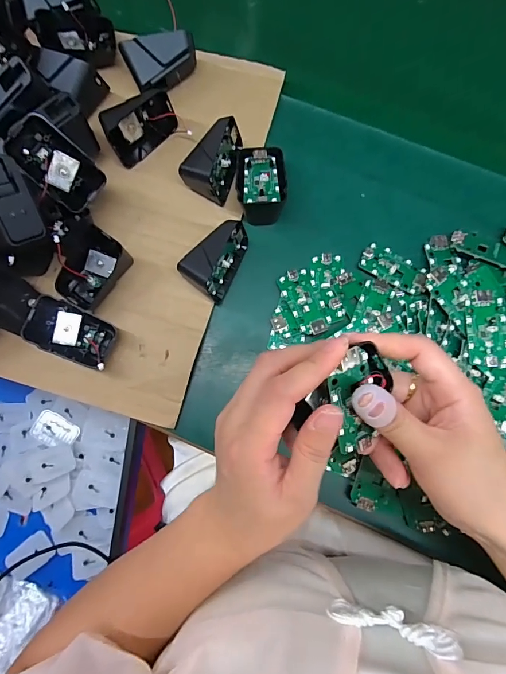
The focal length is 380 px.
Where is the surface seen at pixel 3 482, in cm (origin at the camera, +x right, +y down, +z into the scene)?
(-38.8, 22.6, 58.6)

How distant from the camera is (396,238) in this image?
362 mm

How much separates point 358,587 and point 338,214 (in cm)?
30.2

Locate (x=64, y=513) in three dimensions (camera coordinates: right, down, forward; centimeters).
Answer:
(-28.4, 26.6, 56.8)

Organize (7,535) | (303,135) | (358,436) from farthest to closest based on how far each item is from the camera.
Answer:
1. (7,535)
2. (303,135)
3. (358,436)

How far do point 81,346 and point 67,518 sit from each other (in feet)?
1.212

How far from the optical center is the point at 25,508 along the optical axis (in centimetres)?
58.8

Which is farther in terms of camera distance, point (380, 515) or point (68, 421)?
point (68, 421)

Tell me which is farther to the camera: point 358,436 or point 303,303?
point 303,303

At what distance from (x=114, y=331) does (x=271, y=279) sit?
0.153 metres

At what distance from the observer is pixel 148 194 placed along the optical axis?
379 millimetres

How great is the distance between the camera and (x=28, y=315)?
31.7cm

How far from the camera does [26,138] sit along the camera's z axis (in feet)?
1.013

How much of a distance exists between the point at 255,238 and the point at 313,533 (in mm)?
267

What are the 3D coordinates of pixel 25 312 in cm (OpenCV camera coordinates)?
(-19.2, -2.1, 32.0)

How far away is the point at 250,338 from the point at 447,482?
0.641ft

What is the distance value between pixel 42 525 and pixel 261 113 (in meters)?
0.646

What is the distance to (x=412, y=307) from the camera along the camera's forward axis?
345mm

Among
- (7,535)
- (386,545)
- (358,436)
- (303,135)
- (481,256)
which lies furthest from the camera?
(7,535)

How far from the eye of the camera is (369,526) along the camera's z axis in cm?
32.1

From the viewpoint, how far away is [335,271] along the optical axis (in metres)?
0.359

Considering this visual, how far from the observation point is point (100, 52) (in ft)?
1.283

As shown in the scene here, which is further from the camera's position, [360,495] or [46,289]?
[46,289]
